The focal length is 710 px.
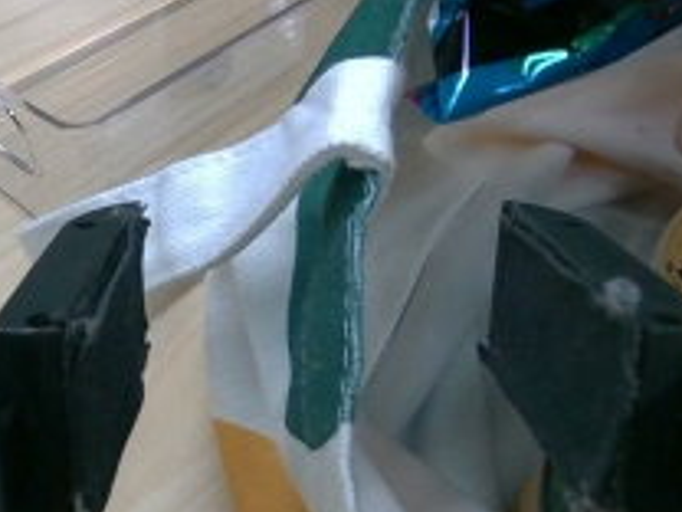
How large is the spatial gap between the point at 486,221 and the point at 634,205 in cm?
6.1

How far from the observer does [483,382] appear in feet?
0.811

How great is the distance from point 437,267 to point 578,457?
184 millimetres

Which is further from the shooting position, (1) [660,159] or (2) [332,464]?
(1) [660,159]

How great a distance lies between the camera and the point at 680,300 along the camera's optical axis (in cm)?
7.9

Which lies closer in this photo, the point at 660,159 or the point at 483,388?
the point at 483,388

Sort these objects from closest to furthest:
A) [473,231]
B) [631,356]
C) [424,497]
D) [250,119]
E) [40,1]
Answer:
[631,356], [424,497], [473,231], [250,119], [40,1]

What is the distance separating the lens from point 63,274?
78 mm

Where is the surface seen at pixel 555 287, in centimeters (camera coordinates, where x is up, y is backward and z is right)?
(-0.4, -8.9, 2.5)

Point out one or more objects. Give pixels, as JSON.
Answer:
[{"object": "clear plastic tray", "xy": [109, 8]}]

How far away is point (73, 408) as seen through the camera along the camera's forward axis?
6.9 centimetres

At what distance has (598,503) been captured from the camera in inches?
3.24

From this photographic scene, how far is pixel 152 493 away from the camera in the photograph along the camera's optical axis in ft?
0.711

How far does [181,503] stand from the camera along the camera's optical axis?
21.6cm

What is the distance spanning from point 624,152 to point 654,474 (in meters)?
0.225

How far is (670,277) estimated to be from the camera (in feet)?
0.428

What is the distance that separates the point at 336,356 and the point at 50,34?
1.166ft

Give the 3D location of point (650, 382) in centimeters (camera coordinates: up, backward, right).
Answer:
(-1.2, -7.5, 3.0)
